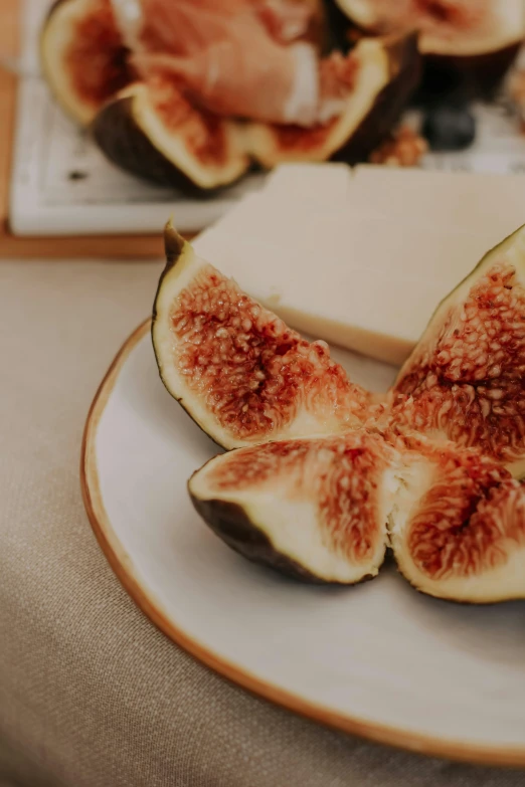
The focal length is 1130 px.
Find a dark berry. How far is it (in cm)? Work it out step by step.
Pixel: (449, 128)
Opposite edges: (422, 130), (475, 127)
Span in the image = sqrt((475 - 422)**2 + (130 - 127)**2) = 53 px
Real span ~ 1.3 cm
Distance = focal length * real span / span in the image = 1130 * 1.3 / 53 = 27.7 cm
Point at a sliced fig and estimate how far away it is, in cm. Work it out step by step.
Pixel: (242, 361)
Opposite edges: (158, 290), (339, 431)
Span in the image = sqrt((339 - 158)**2 + (431 - 290)**2) = 229 px
Real span ~ 4.1 cm
Distance = focal length * real span / span in the image = 1130 * 4.1 / 229 = 20.2 cm
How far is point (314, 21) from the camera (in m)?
0.295
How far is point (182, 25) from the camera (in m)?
0.282
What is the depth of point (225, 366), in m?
0.206
